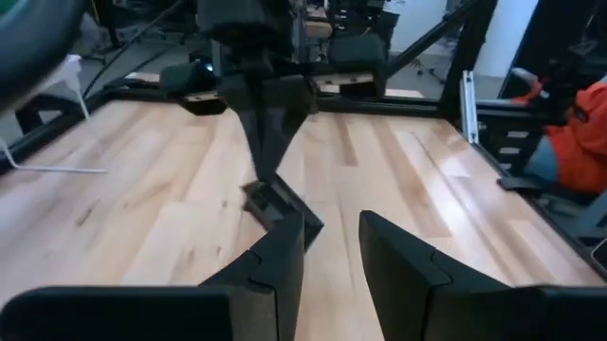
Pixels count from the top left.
How much distance separates the camera from pixel (267,20)?
around 19.5 centimeters
Estimate the true distance between pixel (543,134) and pixel (267,20).
around 75.2 centimeters
How far is pixel (505,39) from where the picture was taken?
around 310.6 centimeters
Which is further into the scene, pixel (543,134) or pixel (172,171)?
pixel (543,134)
